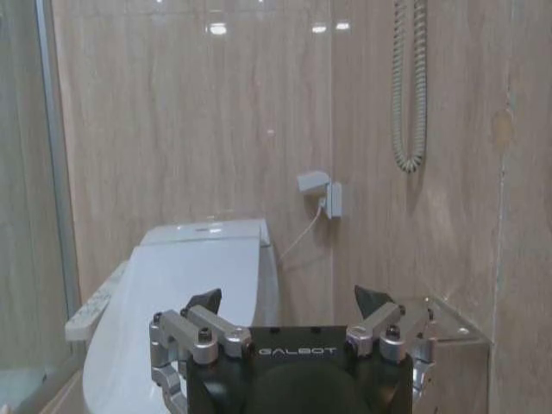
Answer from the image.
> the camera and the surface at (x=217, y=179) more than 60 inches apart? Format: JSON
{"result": false}
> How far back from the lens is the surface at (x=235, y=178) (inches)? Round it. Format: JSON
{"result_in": 40}
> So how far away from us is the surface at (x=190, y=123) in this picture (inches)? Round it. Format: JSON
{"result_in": 39}
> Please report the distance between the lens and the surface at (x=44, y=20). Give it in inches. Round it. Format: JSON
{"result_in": 37}
